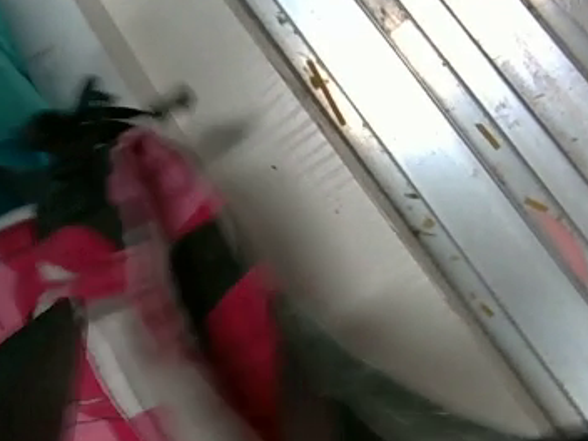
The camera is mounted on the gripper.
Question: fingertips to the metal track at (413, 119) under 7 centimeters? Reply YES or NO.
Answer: NO

